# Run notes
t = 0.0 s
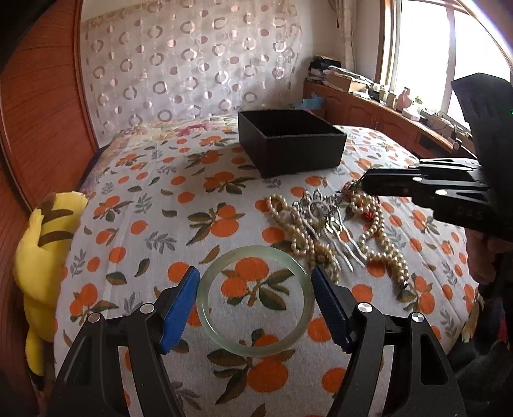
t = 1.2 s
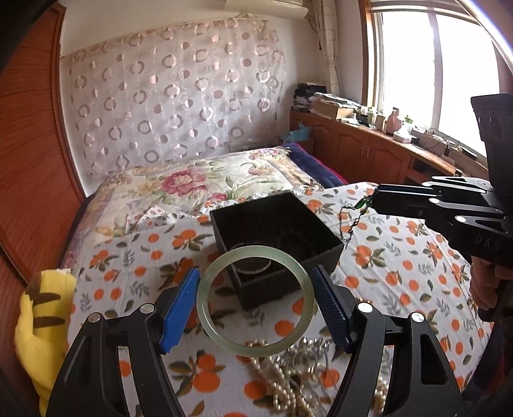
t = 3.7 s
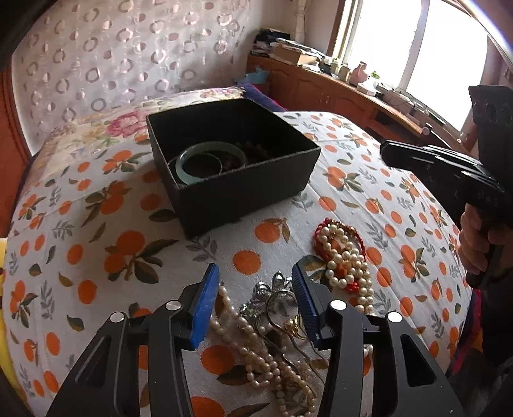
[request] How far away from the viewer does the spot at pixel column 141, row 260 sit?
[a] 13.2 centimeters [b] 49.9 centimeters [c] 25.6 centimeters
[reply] a
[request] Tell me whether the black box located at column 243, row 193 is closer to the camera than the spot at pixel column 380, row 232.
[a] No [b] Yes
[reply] b
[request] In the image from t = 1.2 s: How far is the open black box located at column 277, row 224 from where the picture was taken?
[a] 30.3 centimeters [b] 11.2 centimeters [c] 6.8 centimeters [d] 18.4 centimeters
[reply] a
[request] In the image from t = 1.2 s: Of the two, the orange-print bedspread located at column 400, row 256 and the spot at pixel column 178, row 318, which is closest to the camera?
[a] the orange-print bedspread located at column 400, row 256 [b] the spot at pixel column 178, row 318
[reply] b
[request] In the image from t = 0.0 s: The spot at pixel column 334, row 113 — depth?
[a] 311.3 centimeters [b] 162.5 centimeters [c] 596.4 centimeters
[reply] b
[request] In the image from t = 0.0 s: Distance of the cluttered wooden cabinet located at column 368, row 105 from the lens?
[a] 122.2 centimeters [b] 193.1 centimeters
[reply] a
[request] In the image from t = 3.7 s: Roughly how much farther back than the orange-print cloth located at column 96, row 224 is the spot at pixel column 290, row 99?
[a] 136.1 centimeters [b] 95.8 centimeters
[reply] a
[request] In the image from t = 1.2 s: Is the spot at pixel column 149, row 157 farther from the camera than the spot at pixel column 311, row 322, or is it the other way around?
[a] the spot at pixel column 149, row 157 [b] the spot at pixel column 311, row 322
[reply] a
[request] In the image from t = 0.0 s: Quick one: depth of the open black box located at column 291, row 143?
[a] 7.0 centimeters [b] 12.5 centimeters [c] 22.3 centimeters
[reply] c
